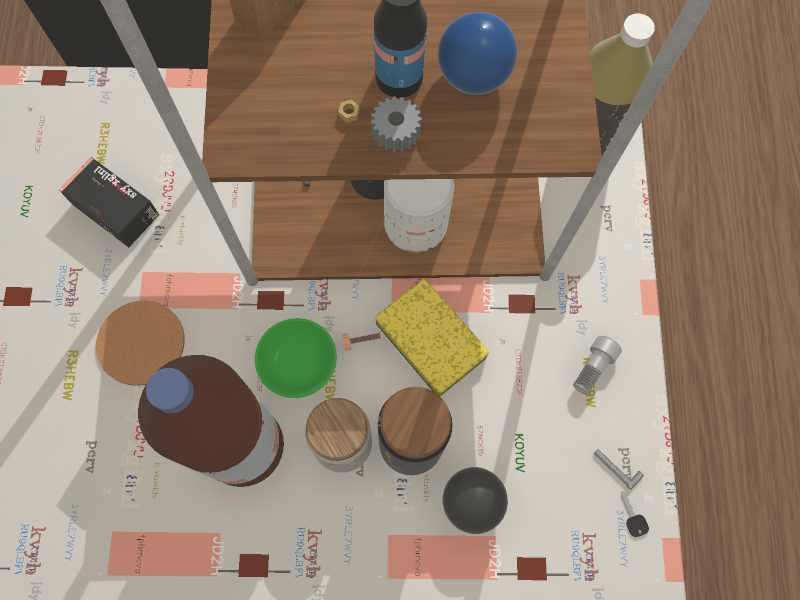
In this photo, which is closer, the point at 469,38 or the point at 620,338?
the point at 469,38

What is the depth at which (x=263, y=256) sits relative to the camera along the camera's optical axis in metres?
0.92

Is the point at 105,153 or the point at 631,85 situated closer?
the point at 631,85

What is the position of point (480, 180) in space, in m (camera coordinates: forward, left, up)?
(0.951, -0.097, 0.143)

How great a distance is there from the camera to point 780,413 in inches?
65.75

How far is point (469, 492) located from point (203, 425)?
300 mm

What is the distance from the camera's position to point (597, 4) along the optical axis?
1.98m

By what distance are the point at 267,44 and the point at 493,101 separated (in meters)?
0.21

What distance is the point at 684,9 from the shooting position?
47.2cm

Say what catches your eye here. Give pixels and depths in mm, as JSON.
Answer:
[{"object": "jar", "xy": [339, 435], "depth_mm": 757}, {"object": "gear", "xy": [396, 116], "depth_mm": 673}]

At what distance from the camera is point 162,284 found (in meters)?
0.92

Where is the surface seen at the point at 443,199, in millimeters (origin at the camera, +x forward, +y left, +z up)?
(822, -45, 104)

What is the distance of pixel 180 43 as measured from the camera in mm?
1531

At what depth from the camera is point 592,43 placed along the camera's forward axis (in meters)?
1.94

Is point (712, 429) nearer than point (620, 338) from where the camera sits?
No

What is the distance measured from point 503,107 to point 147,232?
46.6 cm

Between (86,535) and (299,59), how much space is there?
1.749ft

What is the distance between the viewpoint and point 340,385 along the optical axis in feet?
2.89
